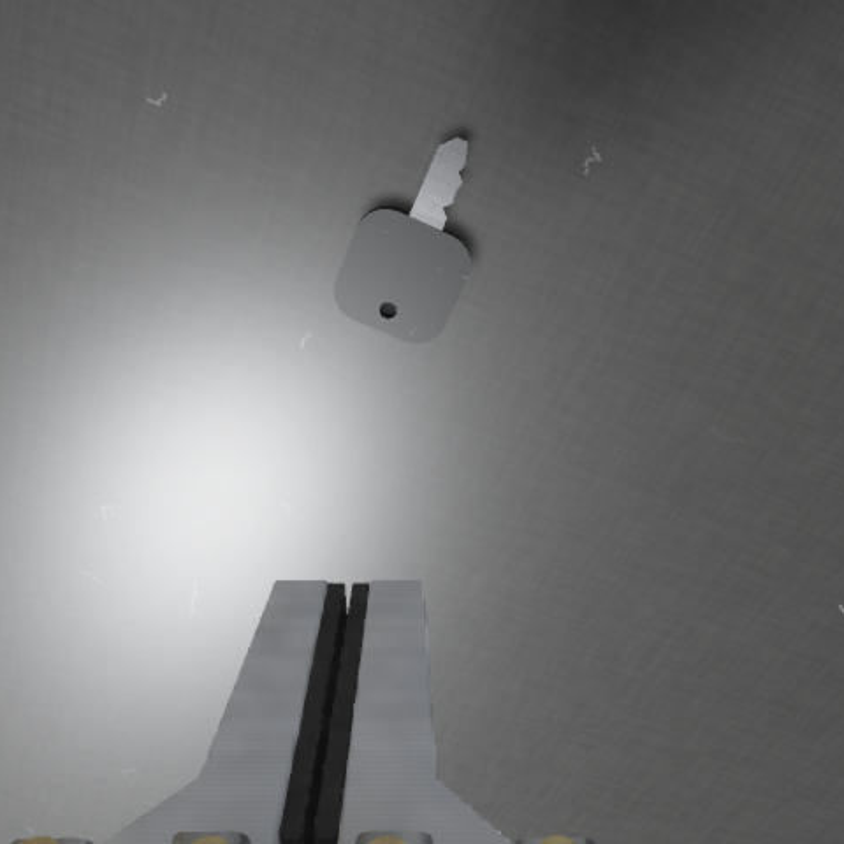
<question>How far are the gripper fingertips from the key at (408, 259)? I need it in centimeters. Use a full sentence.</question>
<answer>The gap between the jaw tips and the key at (408, 259) is about 9.1 cm.</answer>
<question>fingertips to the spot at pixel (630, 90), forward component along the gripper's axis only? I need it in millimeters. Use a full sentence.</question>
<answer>Measured along the approach axis, the fingertips are short of the spot at pixel (630, 90) by 90 mm.</answer>
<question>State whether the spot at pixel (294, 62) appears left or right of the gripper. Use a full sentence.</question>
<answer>In the photo, the spot at pixel (294, 62) is found to the left of the gripper.</answer>
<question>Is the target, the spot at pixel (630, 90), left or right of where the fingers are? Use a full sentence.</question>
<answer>Relative to my fingers, the spot at pixel (630, 90) is on my right.</answer>
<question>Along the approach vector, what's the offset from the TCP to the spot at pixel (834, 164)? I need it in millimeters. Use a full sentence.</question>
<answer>For the fingertips to be even with the spot at pixel (834, 164), the arm must advance 90 mm.</answer>
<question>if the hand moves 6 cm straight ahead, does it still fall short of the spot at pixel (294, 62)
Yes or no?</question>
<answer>yes</answer>
